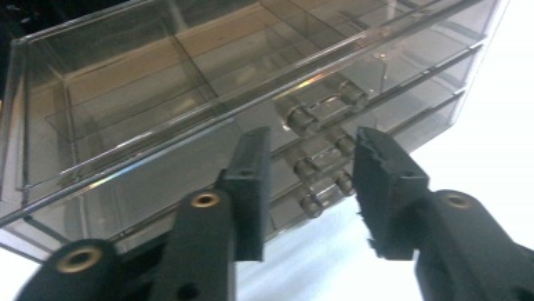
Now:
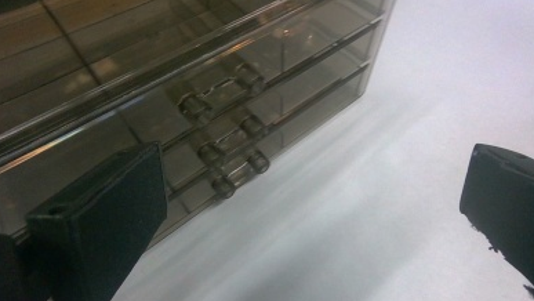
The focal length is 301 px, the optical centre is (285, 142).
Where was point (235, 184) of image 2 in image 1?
[323, 204]
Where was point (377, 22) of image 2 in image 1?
[477, 47]
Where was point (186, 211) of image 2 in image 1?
[273, 228]
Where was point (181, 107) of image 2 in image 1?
[289, 118]
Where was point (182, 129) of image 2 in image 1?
[286, 141]
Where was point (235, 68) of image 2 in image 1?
[339, 85]
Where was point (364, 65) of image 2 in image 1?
[460, 92]
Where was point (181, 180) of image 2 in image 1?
[275, 193]
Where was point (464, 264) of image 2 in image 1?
out of view
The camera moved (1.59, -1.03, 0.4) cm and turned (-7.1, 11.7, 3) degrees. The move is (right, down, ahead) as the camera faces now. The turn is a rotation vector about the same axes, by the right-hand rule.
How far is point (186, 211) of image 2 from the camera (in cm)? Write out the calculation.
In image 1: (273, 228)
Lens distortion: small
With the camera's turn undone = (273, 228) rotated by (7.1, -11.7, -3) degrees = (215, 193)
Parallax in x = 215 - 186 = 29 px
Pixels from centre = 215 - 285 = -70 px
Depth = (focal length × move right - pixels from centre × move ahead) / parallax = (301 × 1.59 - (-70) × 0.4) / 29 = (478.59 - (-28)) / 29 = 506.59 / 29 = 17.5 cm
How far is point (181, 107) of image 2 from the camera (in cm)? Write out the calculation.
In image 1: (289, 118)
Lens distortion: small
With the camera's turn undone = (289, 118) rotated by (7.1, -11.7, -3) degrees = (224, 80)
Parallax in x = 224 - 181 = 43 px
Pixels from centre = 224 - 285 = -61 px
Depth = (focal length × move right - pixels from centre × move ahead) / parallax = (301 × 1.59 - (-61) × 0.4) / 43 = (478.59 - (-24.4)) / 43 = 502.99 / 43 = 11.7 cm
